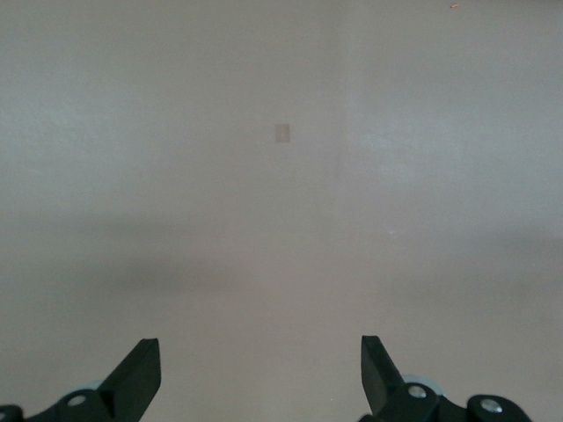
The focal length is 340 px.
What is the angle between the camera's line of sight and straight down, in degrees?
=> 7
